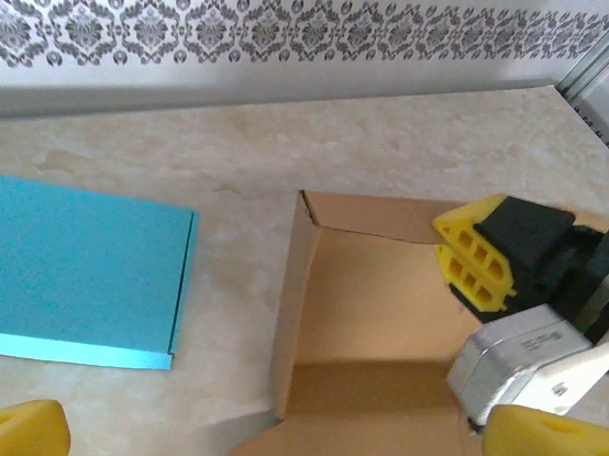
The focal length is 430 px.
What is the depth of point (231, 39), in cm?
44.8
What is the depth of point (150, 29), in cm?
40.9
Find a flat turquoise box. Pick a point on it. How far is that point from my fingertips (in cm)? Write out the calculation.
Where the fingertips would meet: at (275, 425), depth ~ 9.4 cm
Flat turquoise box: at (54, 269), depth ~ 31.4 cm
Forward = object depth - fingertip depth = 31.4 - 9.4 = 22.0 cm
Right of the fingertips ~ -15.9 cm
Down from the fingertips ~ -3.2 cm
Total distance = sqrt(forward**2 + right**2 + down**2) = sqrt(22.0**2 + (-15.9)**2 + (-3.2)**2) = 27.3 cm
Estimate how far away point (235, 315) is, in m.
0.362
